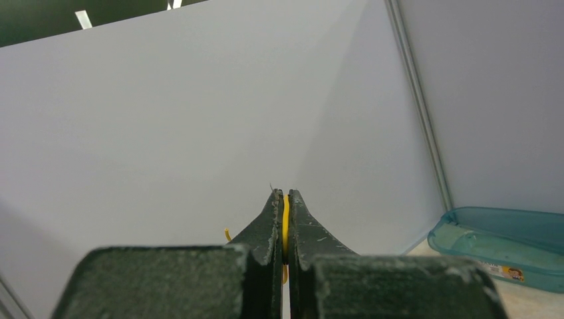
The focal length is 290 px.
Distance of point (377, 63) from the lens? (Unit: mm)
Approx. 925 millimetres.

Measure the straight-line distance from point (440, 211) to point (520, 121). (Unit: mm)
Approx. 447 millimetres.

Measure how far point (364, 62) and point (486, 217) are from each other. (Unit: mm)
Approx. 643 millimetres.

